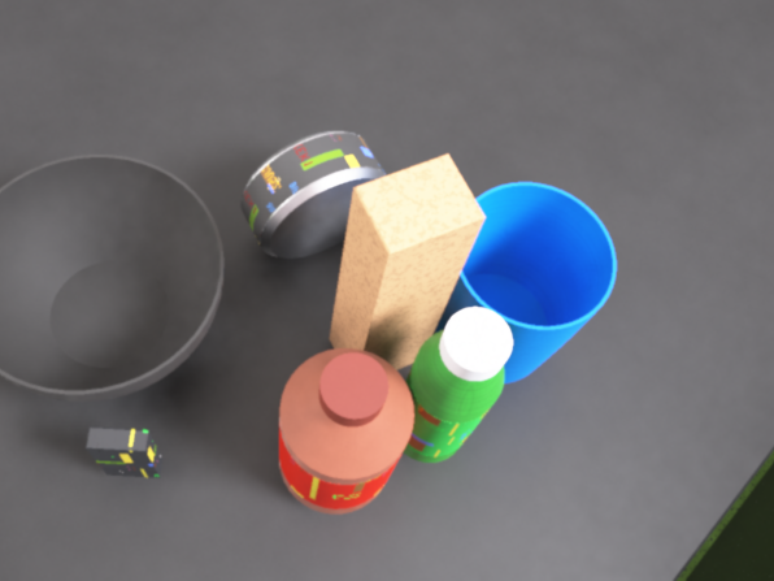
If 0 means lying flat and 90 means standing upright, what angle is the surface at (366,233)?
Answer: Around 90 degrees.
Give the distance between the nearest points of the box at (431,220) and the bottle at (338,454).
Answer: Around 1.0 cm.
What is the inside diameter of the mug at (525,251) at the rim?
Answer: Around 8.1 cm.
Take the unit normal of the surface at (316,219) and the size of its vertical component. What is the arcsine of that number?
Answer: Around 0 degrees.
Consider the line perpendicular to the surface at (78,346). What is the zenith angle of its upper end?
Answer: Around 0 degrees.
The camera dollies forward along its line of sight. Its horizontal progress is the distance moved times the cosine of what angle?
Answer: Around 65 degrees.
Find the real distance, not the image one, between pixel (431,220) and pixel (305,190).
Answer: Around 12.8 cm.
